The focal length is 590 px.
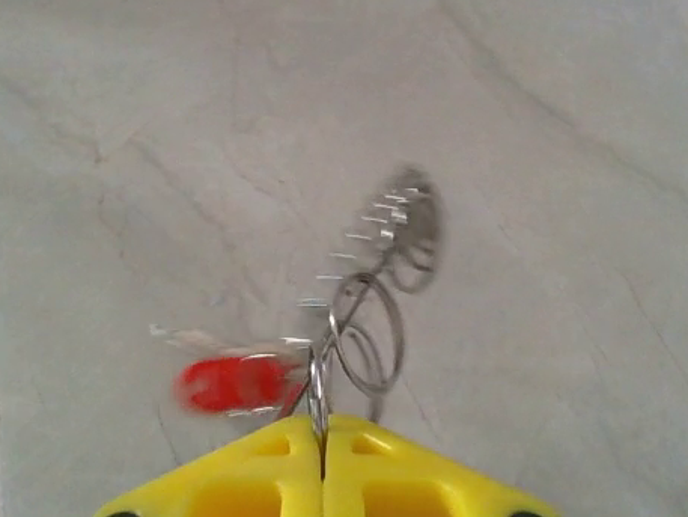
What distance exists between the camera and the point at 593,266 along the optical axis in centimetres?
29.2

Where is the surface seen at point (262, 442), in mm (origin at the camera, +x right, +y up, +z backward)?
(-11, -25, -82)

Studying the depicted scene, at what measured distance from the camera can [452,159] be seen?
0.300 m

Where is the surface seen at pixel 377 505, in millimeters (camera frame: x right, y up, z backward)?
(4, -30, -74)

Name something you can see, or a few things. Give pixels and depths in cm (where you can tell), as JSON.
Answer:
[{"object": "wire ring", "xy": [368, 315]}, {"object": "blurred red key", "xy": [234, 382], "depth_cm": 25.0}]

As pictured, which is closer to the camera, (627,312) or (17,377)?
(17,377)

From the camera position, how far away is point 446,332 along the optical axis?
27.2cm

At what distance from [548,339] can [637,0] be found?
0.220 metres

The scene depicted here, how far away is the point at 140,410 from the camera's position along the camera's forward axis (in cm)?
24.4

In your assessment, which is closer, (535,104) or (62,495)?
(62,495)

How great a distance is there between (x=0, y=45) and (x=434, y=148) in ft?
0.750

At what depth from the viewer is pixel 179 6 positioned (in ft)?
1.013

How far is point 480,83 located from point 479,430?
17.8cm

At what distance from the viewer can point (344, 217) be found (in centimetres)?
28.2

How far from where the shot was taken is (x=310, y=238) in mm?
277

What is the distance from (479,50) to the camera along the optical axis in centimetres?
32.4

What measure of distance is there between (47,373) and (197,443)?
70mm

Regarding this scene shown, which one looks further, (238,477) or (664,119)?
(664,119)
